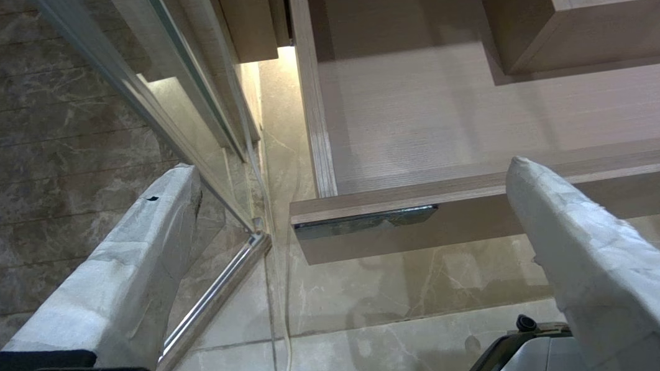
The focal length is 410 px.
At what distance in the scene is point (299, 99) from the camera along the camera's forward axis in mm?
705

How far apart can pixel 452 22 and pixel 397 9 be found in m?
0.07

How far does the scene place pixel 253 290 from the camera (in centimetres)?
61.8

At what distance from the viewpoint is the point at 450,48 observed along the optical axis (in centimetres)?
51.9

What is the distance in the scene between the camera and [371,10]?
0.54 meters

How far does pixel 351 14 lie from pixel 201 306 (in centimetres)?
45.3

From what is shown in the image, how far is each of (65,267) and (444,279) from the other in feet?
1.89

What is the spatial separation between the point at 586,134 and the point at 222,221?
499 millimetres

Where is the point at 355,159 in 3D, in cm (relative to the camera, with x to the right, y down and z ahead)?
(3.0, -3.1, 48.5)

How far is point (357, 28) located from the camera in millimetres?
532

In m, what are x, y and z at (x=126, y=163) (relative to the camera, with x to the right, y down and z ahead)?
(-0.337, -0.037, 0.657)

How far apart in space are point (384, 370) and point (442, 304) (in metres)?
0.13

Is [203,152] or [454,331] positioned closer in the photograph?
[203,152]

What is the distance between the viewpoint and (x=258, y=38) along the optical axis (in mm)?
528

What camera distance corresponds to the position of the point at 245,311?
0.60 meters

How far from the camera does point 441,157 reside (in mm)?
481

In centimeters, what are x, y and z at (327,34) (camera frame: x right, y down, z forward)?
(-0.4, -19.7, 53.1)

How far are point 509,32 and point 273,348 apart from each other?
521mm

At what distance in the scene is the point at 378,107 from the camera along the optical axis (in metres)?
0.51

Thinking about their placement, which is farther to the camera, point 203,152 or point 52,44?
point 52,44
